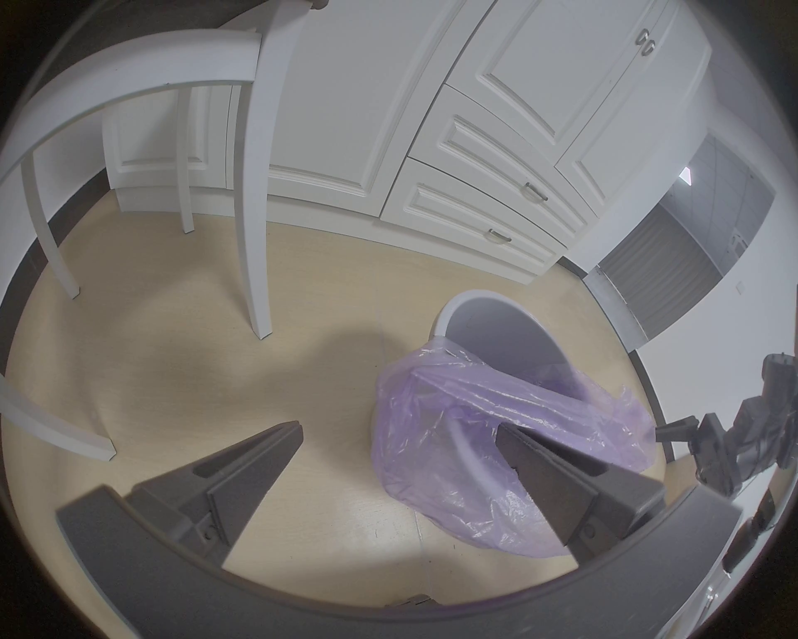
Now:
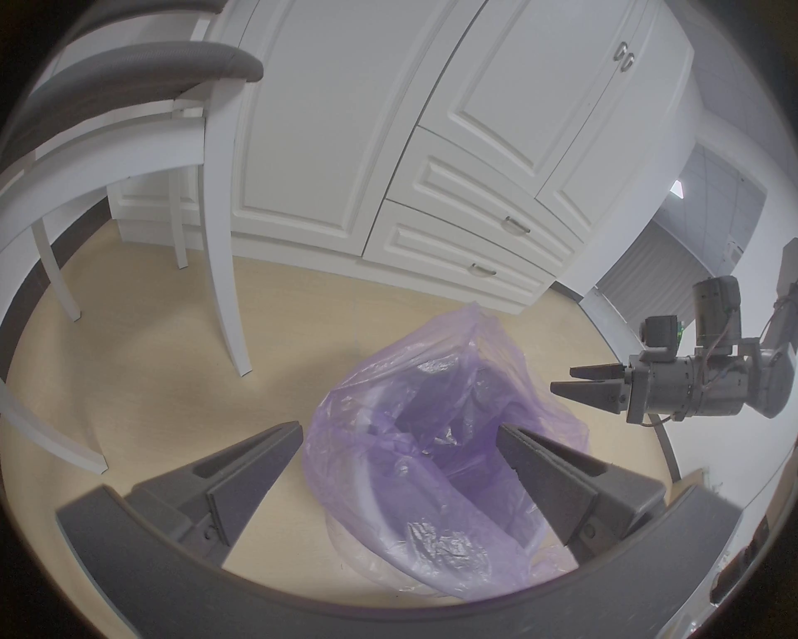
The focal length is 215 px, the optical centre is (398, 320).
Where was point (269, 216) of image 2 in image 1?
[283, 174]
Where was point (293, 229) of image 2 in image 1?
[308, 187]
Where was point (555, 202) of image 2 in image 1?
[573, 173]
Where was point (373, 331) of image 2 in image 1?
[393, 293]
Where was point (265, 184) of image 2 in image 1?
[280, 138]
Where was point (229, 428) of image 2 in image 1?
[250, 395]
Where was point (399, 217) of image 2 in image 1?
[420, 176]
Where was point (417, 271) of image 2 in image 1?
[434, 234]
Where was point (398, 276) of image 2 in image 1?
[415, 240]
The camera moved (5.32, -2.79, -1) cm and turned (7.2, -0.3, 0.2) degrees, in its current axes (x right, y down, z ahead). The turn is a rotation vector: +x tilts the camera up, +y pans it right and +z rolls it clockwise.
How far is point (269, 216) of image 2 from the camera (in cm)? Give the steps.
Same point in image 1: (283, 174)
Lens distortion: too large to triangulate
Depth ~ 45.2 cm
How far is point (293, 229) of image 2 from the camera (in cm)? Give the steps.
Same point in image 1: (308, 187)
Lens distortion: too large to triangulate
Depth ~ 48.8 cm
